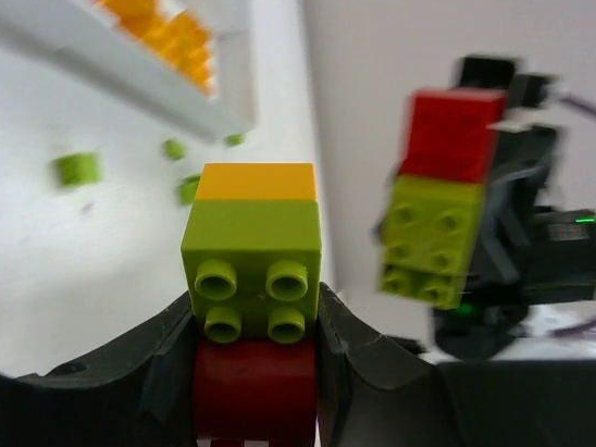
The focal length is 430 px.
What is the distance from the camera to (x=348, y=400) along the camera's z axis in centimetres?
7.1

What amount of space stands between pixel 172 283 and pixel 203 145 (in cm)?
12.7

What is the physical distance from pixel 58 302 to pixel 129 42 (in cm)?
13.9

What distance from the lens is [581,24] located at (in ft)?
2.15

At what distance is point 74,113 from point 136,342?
0.624 feet

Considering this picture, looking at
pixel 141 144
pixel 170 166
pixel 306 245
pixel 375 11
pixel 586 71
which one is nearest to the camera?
pixel 306 245

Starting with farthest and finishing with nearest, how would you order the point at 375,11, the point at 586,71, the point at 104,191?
the point at 375,11 > the point at 586,71 > the point at 104,191

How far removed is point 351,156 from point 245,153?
0.37 metres

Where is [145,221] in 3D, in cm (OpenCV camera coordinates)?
(-10.2, -0.1, 28.0)

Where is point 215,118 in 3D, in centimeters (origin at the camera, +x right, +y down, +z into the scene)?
(-6.6, -8.4, 34.2)

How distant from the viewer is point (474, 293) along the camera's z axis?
34.8 centimetres

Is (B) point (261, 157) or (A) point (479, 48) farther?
(A) point (479, 48)

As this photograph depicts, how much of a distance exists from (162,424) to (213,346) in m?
0.04

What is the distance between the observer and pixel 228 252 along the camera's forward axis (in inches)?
3.87

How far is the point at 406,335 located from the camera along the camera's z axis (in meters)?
0.78

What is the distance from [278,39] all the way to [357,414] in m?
0.61

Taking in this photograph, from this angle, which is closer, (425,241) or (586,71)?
(425,241)

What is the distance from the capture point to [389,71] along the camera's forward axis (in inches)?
29.42

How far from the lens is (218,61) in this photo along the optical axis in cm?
40.3

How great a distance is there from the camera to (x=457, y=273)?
6.59 inches

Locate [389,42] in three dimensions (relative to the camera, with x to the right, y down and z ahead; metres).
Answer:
(0.157, -0.308, 0.744)

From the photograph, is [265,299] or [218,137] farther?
[218,137]

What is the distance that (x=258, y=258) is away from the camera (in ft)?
0.33
